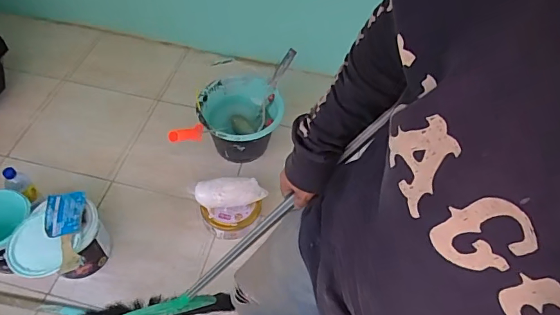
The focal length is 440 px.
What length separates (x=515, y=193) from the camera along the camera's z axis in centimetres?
22.0

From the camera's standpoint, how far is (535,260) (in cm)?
22.9

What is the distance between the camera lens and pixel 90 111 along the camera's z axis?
167.7cm

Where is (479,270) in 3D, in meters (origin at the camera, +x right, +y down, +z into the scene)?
(0.117, 0.067, 0.260)

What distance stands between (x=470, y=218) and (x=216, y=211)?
1.16 metres

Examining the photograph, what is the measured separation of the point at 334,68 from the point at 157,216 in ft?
5.34

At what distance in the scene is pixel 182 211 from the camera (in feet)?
4.67

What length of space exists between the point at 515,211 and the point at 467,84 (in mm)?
71

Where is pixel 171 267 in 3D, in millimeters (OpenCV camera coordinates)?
(-327, 331, 1333)

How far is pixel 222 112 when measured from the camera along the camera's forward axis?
1.51 meters

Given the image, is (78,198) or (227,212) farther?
(227,212)

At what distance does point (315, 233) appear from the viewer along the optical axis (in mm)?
562

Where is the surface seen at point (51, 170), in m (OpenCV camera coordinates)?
(-0.776, 0.044, 1.494)

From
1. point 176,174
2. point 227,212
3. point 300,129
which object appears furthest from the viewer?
point 176,174

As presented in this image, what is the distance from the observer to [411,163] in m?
0.26

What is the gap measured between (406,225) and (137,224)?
123.0 centimetres

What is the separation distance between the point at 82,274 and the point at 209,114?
626mm

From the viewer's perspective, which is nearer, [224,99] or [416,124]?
[416,124]

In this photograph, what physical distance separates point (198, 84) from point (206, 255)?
0.71 meters

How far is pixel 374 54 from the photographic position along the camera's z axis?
45.3 cm

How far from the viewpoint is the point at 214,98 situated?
1487 mm

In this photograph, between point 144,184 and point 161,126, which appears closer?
point 144,184

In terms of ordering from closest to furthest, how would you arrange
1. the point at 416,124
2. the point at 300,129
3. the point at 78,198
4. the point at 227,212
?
1. the point at 416,124
2. the point at 300,129
3. the point at 78,198
4. the point at 227,212
